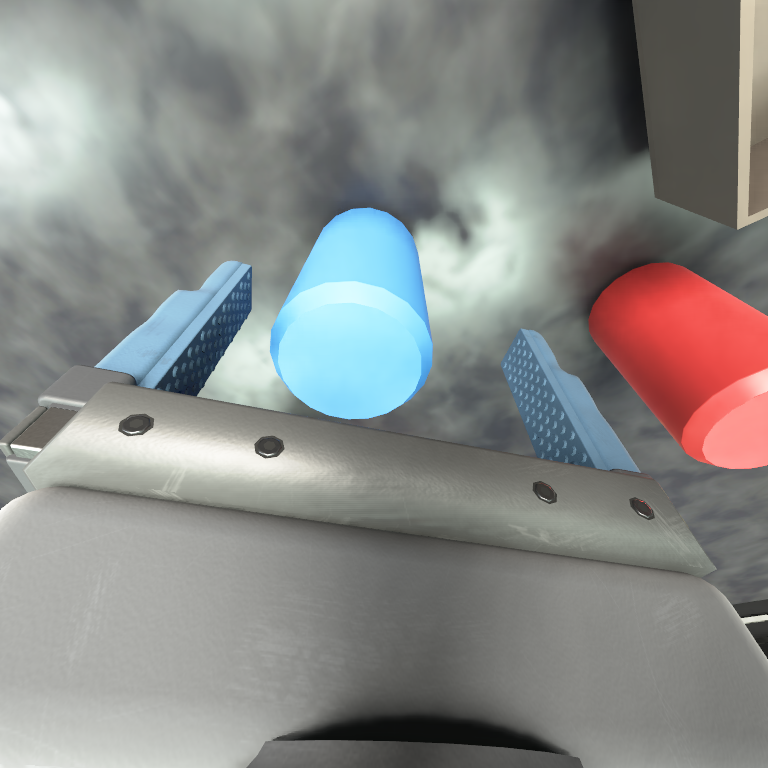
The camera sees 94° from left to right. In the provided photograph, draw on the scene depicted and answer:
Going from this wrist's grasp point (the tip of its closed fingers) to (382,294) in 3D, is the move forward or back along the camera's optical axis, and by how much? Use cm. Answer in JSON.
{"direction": "back", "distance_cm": 3.7}

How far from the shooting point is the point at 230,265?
130 mm

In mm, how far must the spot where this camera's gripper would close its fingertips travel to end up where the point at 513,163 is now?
106

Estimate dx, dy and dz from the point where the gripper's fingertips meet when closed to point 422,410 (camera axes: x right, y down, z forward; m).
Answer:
(0.029, 0.048, 0.132)

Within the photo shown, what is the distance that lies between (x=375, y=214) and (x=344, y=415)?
105 millimetres

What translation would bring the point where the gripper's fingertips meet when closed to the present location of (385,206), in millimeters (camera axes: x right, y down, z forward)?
(-1, -67, 40)

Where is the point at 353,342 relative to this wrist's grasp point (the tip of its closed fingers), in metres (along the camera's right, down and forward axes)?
(-0.012, 0.013, -0.030)

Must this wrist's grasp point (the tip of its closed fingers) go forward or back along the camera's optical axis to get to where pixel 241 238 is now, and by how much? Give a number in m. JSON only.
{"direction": "forward", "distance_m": 0.052}

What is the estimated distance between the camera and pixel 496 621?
4.6 centimetres

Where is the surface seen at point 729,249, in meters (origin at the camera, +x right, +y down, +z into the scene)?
(0.194, -0.076, 0.200)

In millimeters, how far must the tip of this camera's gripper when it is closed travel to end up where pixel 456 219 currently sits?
84

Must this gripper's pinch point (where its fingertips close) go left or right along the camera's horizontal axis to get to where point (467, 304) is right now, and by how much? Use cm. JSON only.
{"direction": "right", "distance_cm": 5.1}

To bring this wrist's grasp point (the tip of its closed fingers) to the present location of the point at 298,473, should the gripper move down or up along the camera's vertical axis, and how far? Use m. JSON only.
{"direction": "down", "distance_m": 0.042}

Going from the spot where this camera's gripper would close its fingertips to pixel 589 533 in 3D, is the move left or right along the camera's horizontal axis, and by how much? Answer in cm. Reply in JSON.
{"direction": "right", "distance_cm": 3.4}

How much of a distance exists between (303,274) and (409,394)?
61 millimetres

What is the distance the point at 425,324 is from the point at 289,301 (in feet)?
0.152

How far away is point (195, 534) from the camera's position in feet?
0.150

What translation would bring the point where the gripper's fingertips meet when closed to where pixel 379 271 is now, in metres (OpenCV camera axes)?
(-0.003, -0.012, -0.027)

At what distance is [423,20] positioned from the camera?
0.146 metres

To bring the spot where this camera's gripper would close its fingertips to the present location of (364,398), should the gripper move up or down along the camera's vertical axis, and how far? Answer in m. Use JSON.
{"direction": "down", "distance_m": 0.033}
